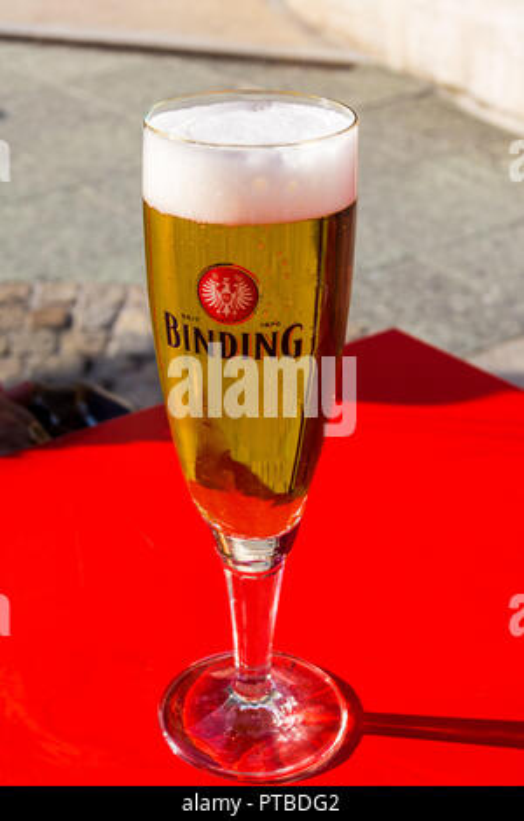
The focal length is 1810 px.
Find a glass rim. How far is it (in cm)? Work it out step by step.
Position in the image: (250, 93)
Endpoints: (144, 117), (357, 116)
Size in pixels = √((357 − 144)² + (117 − 116)²) = 213 px
Real size ≈ 7.0 cm
Depth = focal length × real size / size in pixels = 1810 × 7.0 / 213 = 59.5 cm
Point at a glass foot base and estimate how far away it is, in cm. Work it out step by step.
Position in the image: (255, 725)
Endpoints: (161, 717), (355, 724)
Size in pixels = √((355 − 161)² + (724 − 717)²) = 194 px
Real size ≈ 6.5 cm
Depth = focal length × real size / size in pixels = 1810 × 6.5 / 194 = 60.6 cm
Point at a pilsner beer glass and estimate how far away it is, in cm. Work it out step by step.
Position in the image: (217, 390)
Endpoints: (248, 91), (254, 778)
Size in pixels = √((254 − 248)² + (778 − 91)²) = 687 px
Real size ≈ 21.4 cm
Depth = focal length × real size / size in pixels = 1810 × 21.4 / 687 = 56.4 cm
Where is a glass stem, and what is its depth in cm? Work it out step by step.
Position in the image: (254, 603)
Endpoints: (252, 699), (254, 538)
Size in pixels = √((254 − 252)² + (699 − 538)²) = 161 px
Real size ≈ 5.3 cm
Depth = focal length × real size / size in pixels = 1810 × 5.3 / 161 = 59.6 cm
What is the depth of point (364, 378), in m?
0.835
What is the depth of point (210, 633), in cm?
64.5
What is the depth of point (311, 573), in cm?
67.5
